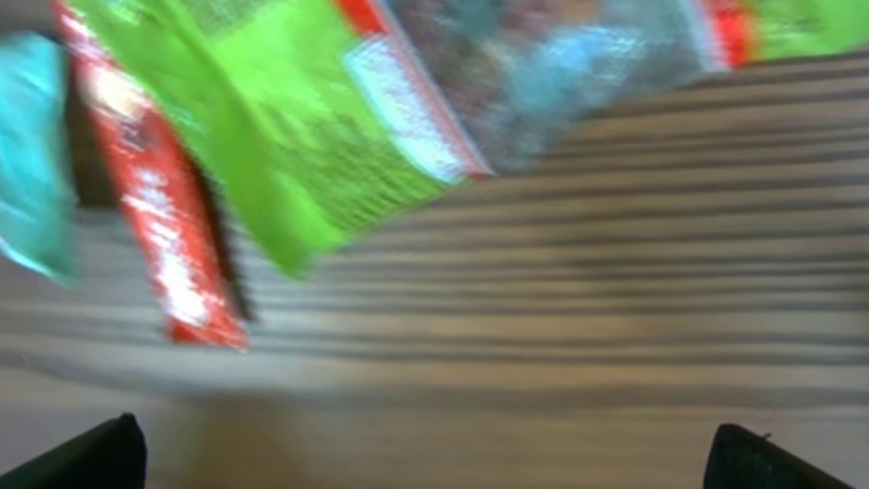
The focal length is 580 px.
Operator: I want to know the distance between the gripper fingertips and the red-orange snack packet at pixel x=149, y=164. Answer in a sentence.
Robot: I estimate 14.9 centimeters.
